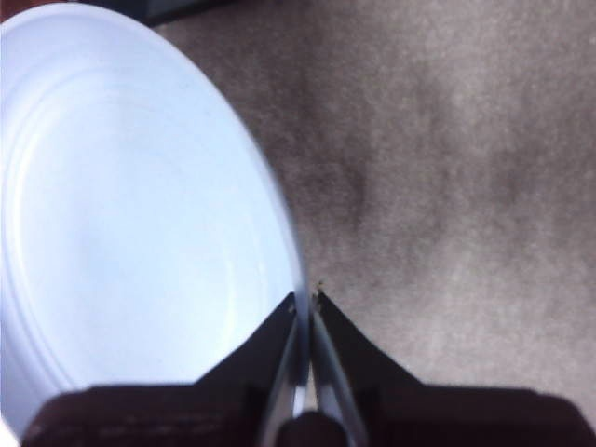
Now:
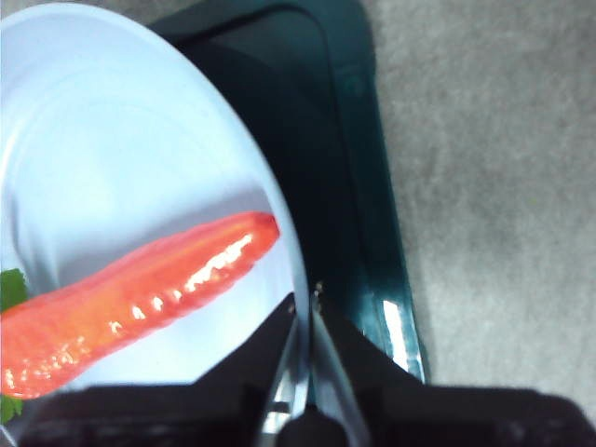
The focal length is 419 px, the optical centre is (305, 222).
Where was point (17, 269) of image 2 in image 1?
out of view
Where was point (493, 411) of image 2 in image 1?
on the gripper
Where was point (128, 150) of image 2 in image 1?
out of view
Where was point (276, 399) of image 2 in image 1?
moved
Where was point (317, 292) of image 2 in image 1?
on the gripper
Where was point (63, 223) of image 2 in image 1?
out of view
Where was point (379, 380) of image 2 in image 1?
on the gripper
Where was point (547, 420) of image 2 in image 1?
on the gripper
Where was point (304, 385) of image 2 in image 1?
moved
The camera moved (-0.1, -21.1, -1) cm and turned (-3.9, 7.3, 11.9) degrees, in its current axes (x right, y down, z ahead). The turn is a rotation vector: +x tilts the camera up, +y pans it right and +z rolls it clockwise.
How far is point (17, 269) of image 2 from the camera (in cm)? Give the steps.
In image 1: out of view, so can't triangulate
Depth ≈ 20.4 cm
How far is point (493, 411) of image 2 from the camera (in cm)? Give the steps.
In image 1: it moves with the camera, so can't triangulate
Depth ≈ 5.4 cm
